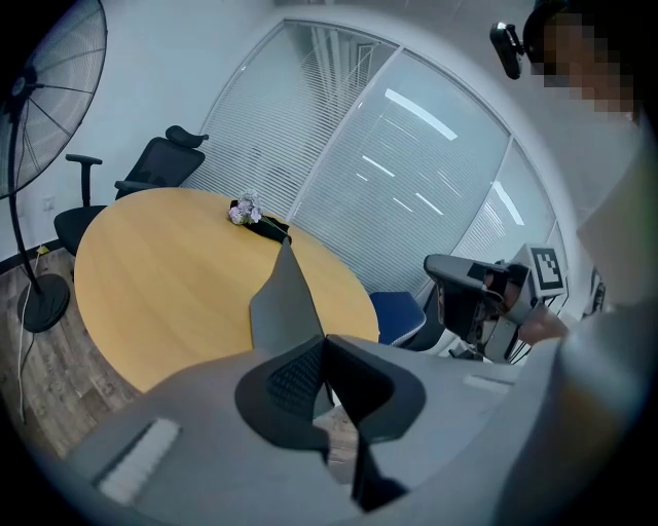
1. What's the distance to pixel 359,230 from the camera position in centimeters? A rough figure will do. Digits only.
99
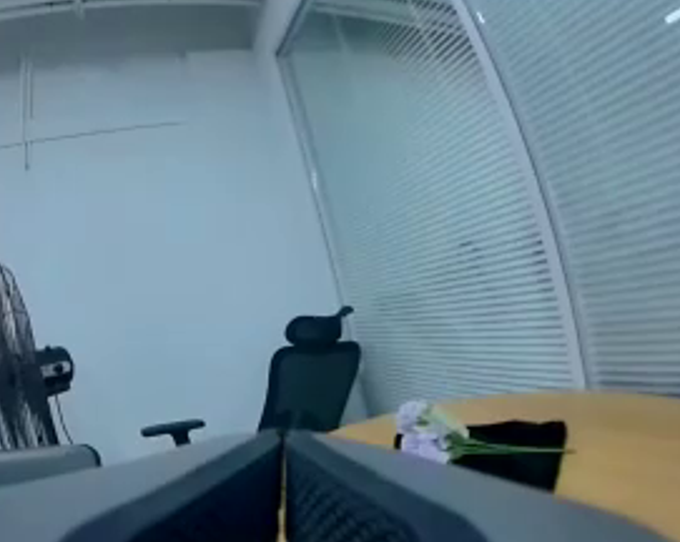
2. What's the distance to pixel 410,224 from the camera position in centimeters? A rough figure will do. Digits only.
128
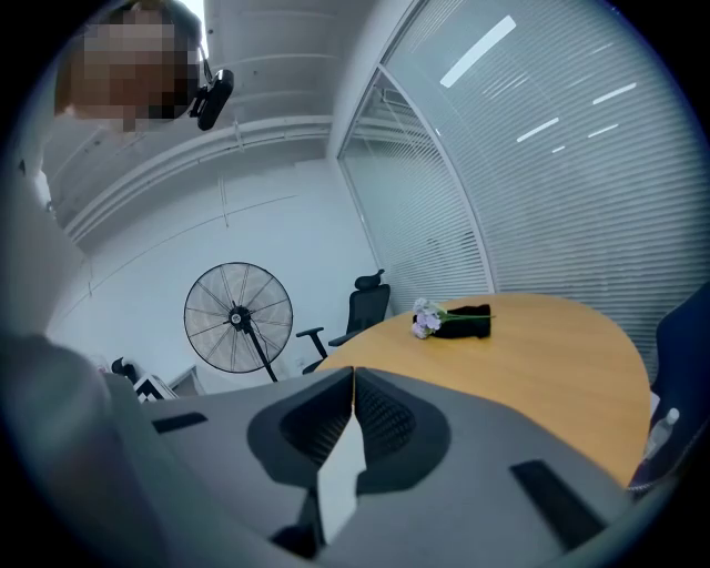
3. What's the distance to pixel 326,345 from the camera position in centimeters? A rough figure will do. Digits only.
170
